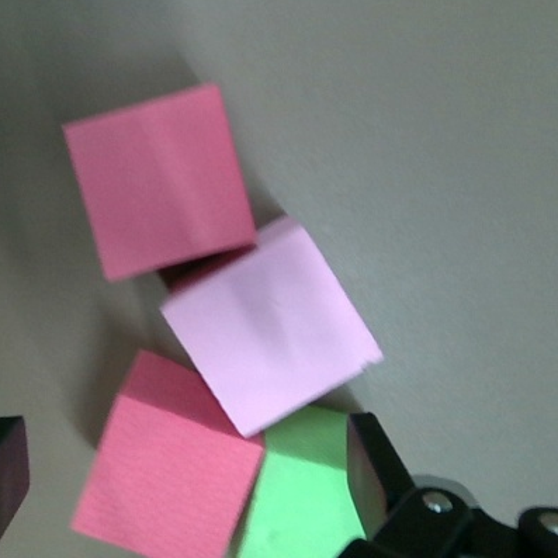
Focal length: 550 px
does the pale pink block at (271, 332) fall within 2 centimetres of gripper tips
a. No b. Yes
a
